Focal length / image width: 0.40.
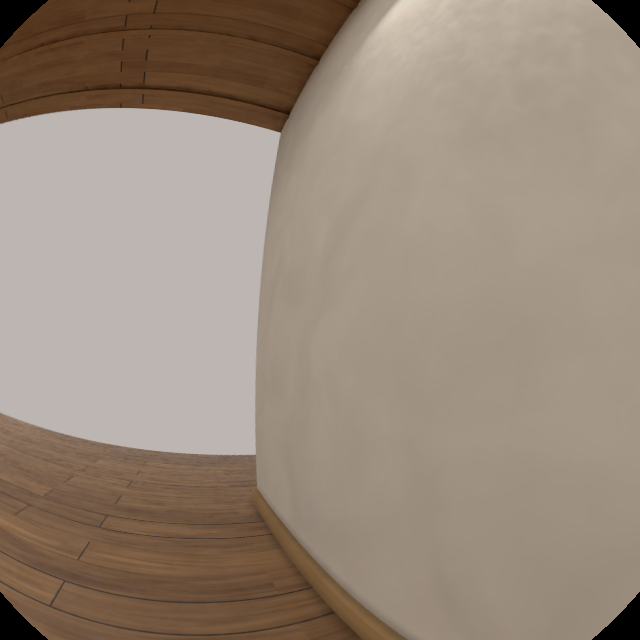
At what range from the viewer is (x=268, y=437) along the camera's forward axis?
1009mm

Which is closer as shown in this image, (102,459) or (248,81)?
(102,459)

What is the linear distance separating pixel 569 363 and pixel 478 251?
7.12 inches

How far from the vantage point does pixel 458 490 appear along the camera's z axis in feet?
0.797

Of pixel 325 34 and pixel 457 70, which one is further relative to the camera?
pixel 325 34

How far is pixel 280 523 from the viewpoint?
0.757m

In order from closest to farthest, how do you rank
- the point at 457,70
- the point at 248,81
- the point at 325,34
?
1. the point at 457,70
2. the point at 325,34
3. the point at 248,81

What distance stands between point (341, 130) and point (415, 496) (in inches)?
40.20

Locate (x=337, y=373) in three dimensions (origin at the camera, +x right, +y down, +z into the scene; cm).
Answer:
(4.0, 12.2, 56.6)

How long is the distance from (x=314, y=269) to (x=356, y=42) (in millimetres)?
1227

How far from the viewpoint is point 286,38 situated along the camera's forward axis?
1053 millimetres

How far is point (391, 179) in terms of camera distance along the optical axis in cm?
45.5

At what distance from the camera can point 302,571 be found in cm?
50.8

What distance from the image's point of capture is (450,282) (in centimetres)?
31.8

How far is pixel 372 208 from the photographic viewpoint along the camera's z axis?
1.676 feet

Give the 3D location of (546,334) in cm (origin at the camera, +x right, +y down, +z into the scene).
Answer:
(23.5, 1.5, 18.8)

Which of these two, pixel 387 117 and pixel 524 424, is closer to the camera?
pixel 524 424

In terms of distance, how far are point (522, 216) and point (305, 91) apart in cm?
211.5

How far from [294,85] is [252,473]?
319.0cm

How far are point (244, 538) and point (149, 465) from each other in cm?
121.0

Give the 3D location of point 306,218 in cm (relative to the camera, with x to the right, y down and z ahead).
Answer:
(-5.0, -38.0, 89.4)

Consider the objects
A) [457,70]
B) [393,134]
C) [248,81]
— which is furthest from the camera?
[248,81]

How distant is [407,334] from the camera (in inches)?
15.19
